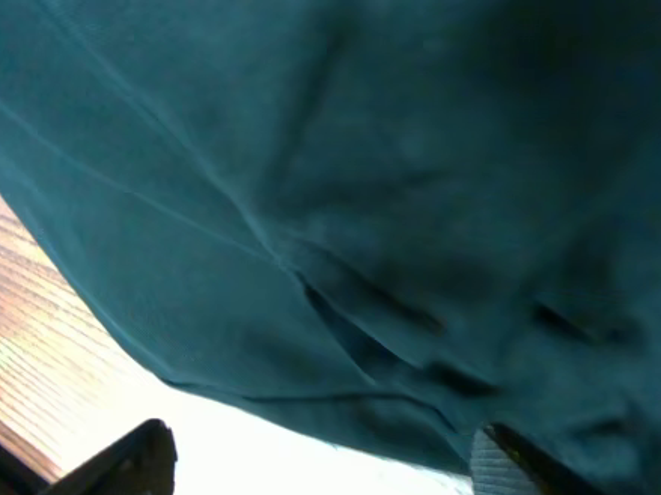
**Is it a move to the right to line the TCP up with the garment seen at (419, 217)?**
Yes

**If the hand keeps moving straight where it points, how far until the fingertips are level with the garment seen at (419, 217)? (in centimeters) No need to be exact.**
4 cm

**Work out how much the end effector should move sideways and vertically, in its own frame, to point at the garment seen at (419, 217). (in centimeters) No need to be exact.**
Right 2 cm, then up 3 cm

